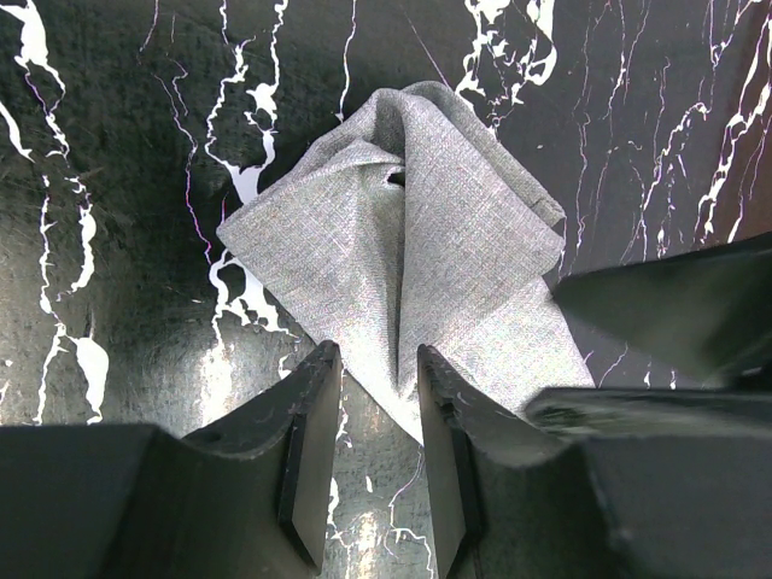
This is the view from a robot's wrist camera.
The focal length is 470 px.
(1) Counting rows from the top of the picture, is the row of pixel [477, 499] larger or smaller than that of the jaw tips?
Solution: Larger
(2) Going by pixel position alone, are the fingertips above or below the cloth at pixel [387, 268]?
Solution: Below
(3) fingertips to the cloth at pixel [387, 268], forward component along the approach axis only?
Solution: About 42 millimetres
